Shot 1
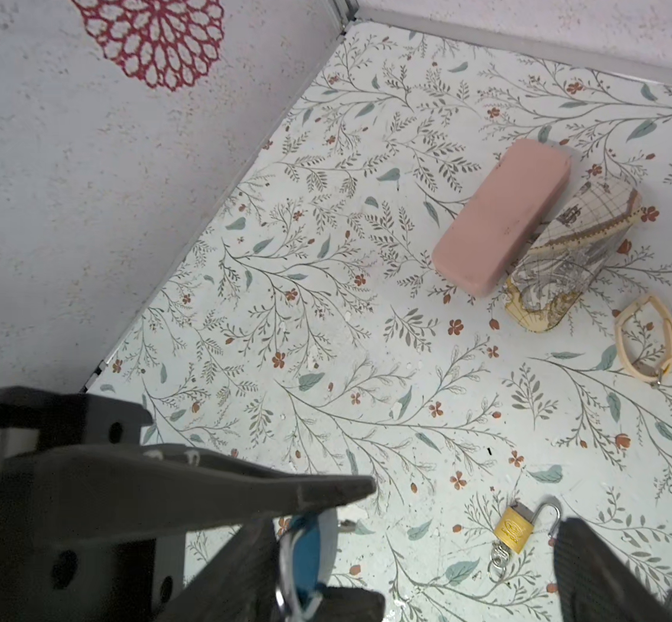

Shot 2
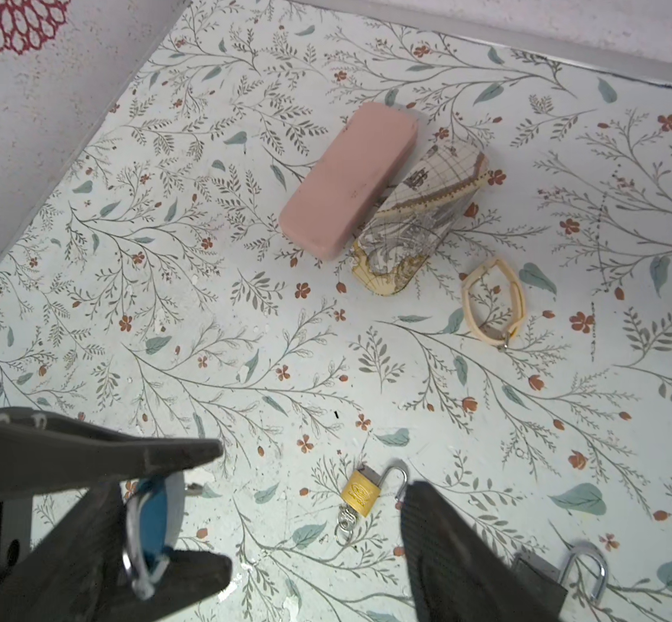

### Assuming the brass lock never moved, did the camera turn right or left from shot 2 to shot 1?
Left.

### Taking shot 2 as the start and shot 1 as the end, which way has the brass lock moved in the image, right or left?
Right.

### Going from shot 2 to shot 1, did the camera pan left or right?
Left.

